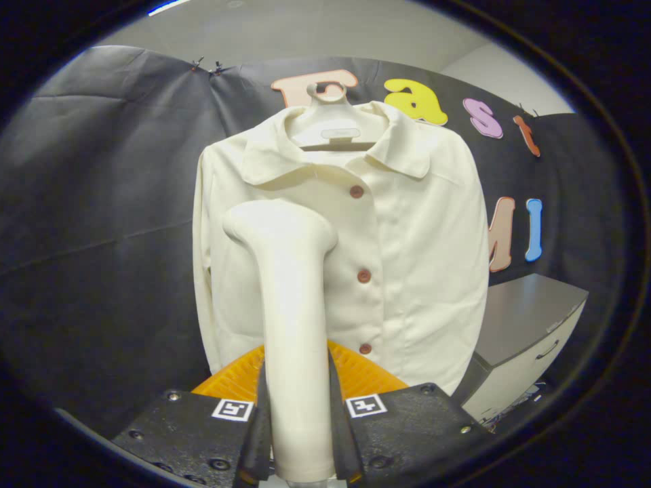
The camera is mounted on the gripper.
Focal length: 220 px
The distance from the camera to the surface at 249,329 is 23.6 cm.
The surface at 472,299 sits 23.1 cm from the camera.
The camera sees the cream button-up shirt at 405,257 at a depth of 23.2 cm.
